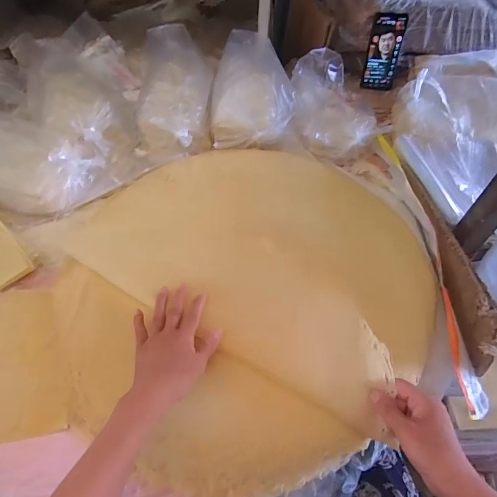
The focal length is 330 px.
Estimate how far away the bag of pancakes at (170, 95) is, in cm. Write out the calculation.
Edge pixels: (183, 23), (179, 150)
Real size: about 27.2 cm
Apparent size = sqrt((183 - 179)^2 + (150 - 23)^2) = 127 px
Depth = focal length * real size / apparent size = 330 * 27.2 / 127 = 70.7 cm
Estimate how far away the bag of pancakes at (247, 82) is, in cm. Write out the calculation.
Edge pixels: (250, 30), (250, 148)
Real size: about 25.6 cm
Apparent size = 148 - 30 = 118 px
Depth = focal length * real size / apparent size = 330 * 25.6 / 118 = 71.6 cm
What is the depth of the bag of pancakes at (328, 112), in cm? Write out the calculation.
Edge pixels: (299, 58), (357, 158)
Real size: about 25.8 cm
Apparent size = sqrt((357 - 299)^2 + (158 - 58)^2) = 116 px
Depth = focal length * real size / apparent size = 330 * 25.8 / 116 = 73.4 cm
